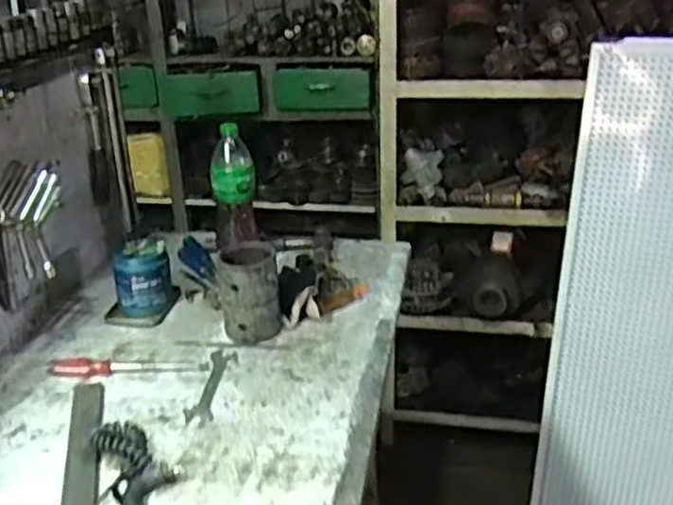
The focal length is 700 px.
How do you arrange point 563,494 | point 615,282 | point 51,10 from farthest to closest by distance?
point 563,494 > point 615,282 > point 51,10

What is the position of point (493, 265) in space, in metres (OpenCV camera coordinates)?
(0.435, 0.037, 1.983)

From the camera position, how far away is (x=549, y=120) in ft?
5.97

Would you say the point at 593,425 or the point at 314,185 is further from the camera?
the point at 314,185

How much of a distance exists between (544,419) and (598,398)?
6.00 inches

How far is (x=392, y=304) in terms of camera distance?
117.4 centimetres

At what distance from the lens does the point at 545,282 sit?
1.97 meters

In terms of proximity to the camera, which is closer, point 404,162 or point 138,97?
point 404,162

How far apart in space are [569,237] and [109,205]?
3.412 feet

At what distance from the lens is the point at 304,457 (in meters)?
0.85

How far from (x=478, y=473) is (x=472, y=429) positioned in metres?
0.12

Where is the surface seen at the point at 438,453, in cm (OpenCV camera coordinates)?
(29.0, 57.4, 202.1)

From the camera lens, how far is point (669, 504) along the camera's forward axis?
5.732ft

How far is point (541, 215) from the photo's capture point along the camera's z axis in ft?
5.71

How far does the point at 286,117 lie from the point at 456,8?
53.9 cm

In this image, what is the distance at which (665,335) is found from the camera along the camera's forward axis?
5.456 feet

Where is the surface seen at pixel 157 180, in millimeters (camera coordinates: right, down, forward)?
(-561, -224, 2164)

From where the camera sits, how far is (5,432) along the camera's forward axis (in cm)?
89.2

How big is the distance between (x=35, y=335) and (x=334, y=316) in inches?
19.38

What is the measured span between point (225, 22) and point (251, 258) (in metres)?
1.27

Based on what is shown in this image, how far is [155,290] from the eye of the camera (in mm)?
1133

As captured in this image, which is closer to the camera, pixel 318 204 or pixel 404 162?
pixel 404 162

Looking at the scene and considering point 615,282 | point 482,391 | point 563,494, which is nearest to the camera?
point 615,282
